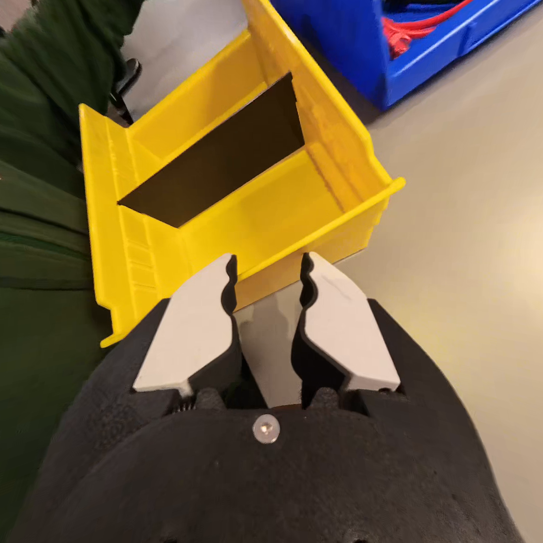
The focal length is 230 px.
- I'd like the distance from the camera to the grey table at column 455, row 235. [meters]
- I'd say 0.183 meters.
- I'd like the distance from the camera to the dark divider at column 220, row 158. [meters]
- I'd say 0.226 meters.
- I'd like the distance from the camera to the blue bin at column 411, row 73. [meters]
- I'd say 0.184 meters.
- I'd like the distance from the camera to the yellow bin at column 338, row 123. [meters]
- I'd say 0.142 meters.
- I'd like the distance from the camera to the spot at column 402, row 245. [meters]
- I'd say 0.196 meters.
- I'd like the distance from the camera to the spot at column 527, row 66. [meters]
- I'd say 0.188 meters.
